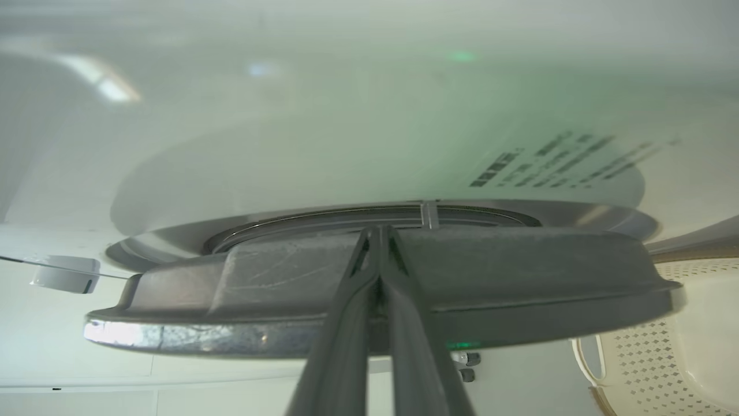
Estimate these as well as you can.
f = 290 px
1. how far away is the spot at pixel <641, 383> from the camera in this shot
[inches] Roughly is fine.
14in.
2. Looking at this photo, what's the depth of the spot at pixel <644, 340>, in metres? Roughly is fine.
0.36m from the camera.
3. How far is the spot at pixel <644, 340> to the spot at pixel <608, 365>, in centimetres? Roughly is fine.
I get 6cm.
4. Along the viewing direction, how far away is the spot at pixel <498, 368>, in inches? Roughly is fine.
About 32in.
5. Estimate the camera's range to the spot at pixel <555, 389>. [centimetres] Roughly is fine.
Its depth is about 58cm.
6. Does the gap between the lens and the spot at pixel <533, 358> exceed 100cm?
No.
